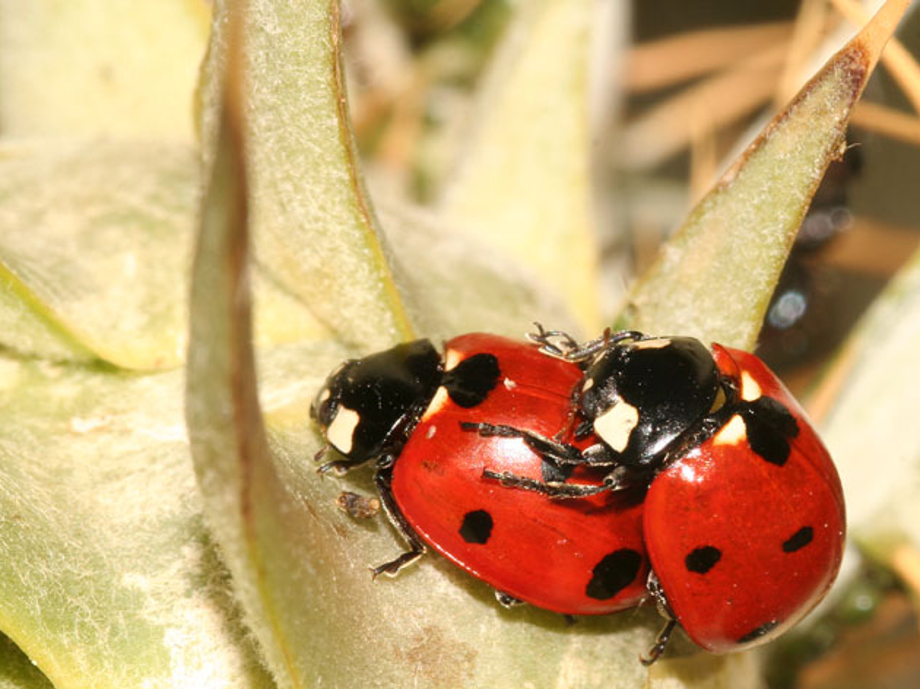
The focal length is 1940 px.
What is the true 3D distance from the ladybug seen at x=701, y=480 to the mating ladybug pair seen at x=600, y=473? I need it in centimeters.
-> 0.2 cm
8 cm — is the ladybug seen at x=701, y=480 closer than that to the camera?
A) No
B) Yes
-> B) Yes
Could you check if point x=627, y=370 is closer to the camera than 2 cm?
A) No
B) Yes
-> A) No
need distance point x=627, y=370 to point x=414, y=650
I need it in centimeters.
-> 0.8 cm
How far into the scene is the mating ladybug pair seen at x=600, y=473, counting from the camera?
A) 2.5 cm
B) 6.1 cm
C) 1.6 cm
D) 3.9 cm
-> D) 3.9 cm
